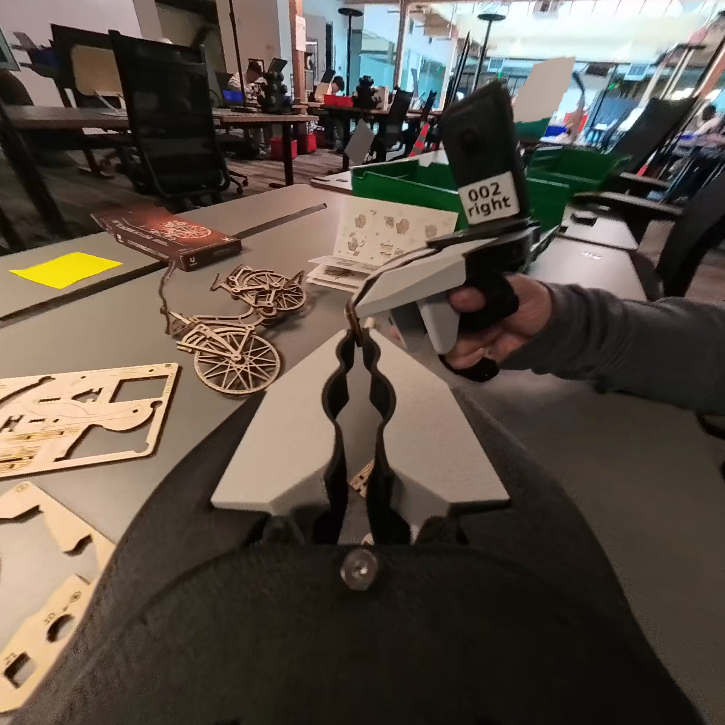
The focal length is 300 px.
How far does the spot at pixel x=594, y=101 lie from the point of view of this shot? That's 3.719 m.
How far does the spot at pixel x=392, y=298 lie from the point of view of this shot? That's 0.151 m.
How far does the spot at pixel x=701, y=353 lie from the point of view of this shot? That's 0.235 m.
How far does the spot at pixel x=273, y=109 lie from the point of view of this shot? That's 2.827 m.
